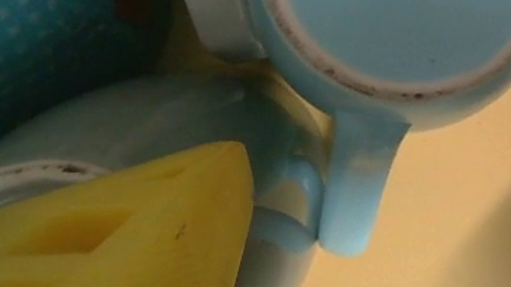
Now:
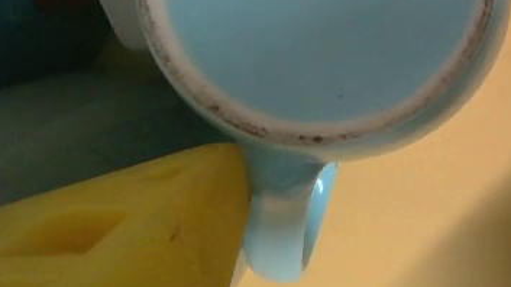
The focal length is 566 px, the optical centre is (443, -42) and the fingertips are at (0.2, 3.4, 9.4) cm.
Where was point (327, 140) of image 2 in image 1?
[426, 96]
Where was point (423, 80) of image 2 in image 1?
[502, 44]
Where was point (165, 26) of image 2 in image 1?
[285, 4]
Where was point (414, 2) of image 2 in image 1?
out of view
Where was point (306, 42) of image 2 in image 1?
[402, 16]
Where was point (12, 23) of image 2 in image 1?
[98, 30]
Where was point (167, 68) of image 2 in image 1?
[288, 39]
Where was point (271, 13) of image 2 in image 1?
out of view
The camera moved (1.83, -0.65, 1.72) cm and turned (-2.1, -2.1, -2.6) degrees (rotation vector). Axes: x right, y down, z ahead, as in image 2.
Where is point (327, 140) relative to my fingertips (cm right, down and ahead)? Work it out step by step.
In image 1: (426, 96)
Lens distortion: small
Without the rotation = (426, 96) rotated by (2.1, 2.1, 2.6) degrees = (441, 74)
Disparity in x = 441 - 327 = 114 px
Pixels from centre = 441 - 443 = -2 px
Depth = (focal length * move right - pixels from centre * move ahead) / disparity = (566 * 1.83 - (-2) * 1.72) / 114 = (1035.78 - (-3.44)) / 114 = 1039.22 / 114 = 9.1 cm
Right of the camera = (x - centre x) * depth / focal length = (327 - 443) * 9.1 / 566 = -1.9 cm
Down from the camera = (y - centre y) * depth / focal length = (140 - (-42)) * 9.1 / 566 = 2.9 cm
From the fingertips = (right, down, depth) - fingertips = (-1.9, 2.9, 9.1) - (0.2, 3.4, 9.4) = (-2.1, -0.5, -0.3) cm
Is that point where the fingertips would close? maybe
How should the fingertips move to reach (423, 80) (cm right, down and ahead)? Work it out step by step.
In image 1: (502, 44)
Lens distortion: small
Without the rotation = (502, 44) rotated by (2.1, 2.1, 2.6) degrees = (519, 26)
Disparity in x = 519 - 423 = 96 px
Pixels from centre = 519 - 443 = 76 px
Depth = (focal length * move right - pixels from centre * move ahead) / disparity = (566 * 1.83 - 76 * 1.72) / 96 = (1035.78 - 130.72) / 96 = 905.06 / 96 = 9.4 cm
Right of the camera = (x - centre x) * depth / focal length = (423 - 443) * 9.4 / 566 = -0.3 cm
Down from the camera = (y - centre y) * depth / focal length = (80 - (-42)) * 9.4 / 566 = 2.0 cm
From the fingertips = (right, down, depth) - fingertips = (-0.3, 2.0, 9.4) - (0.2, 3.4, 9.4) = (-0.5, -1.4, 0.0) cm
Is that point where the fingertips would close? maybe
